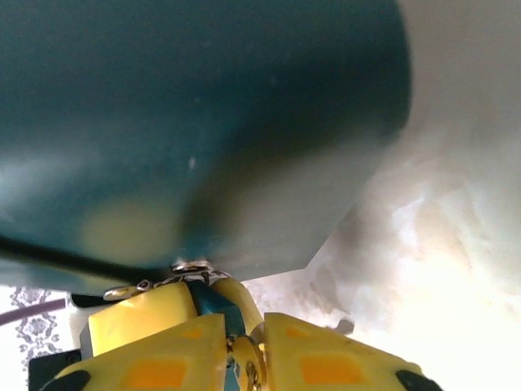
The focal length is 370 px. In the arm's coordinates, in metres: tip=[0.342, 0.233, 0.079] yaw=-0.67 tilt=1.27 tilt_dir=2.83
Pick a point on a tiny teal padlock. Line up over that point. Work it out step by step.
Tiny teal padlock: at (213, 306)
Where the gripper would land: (465, 257)
Error right in the picture ≈ -0.009 m
Error up in the picture ≈ -0.001 m
Picture right, in the arm's axes = (cos(yaw), sin(yaw)) = (cos(-0.67), sin(-0.67)) = (0.784, -0.621)
Picture up, in the arm's axes = (-sin(yaw), cos(yaw)) = (0.621, 0.784)
Move = error right · picture right + error up · picture up = -0.009 · (0.784, -0.621) + (-0.001) · (0.621, 0.784) = (-0.008, 0.005) m
Target = tip + move = (0.342, 0.233) + (-0.008, 0.005) = (0.334, 0.238) m
Distance to move = √((-0.008)² + 0.005²) = 0.009 m
Lined up to begin with (within 0.02 m)? 0.009 < 0.02, so yes
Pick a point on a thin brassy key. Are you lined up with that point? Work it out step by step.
Thin brassy key: at (246, 359)
Where the gripper would land: (465, 257)
Error right in the picture ≈ 0.004 m
Error up in the picture ≈ -0.007 m
Picture right, in the arm's axes = (cos(yaw), sin(yaw)) = (cos(-0.67), sin(-0.67)) = (0.784, -0.621)
Picture up, in the arm's axes = (-sin(yaw), cos(yaw)) = (0.621, 0.784)
Move = error right · picture right + error up · picture up = 0.004 · (0.784, -0.621) + (-0.007) · (0.621, 0.784) = (-0.001, -0.008) m
Target = tip + move = (0.342, 0.233) + (-0.001, -0.008) = (0.341, 0.225) m
Distance to move = √((-0.001)² + (-0.008)²) = 0.008 m
Lined up (within 0.02 m)? 0.008 < 0.02, so yes
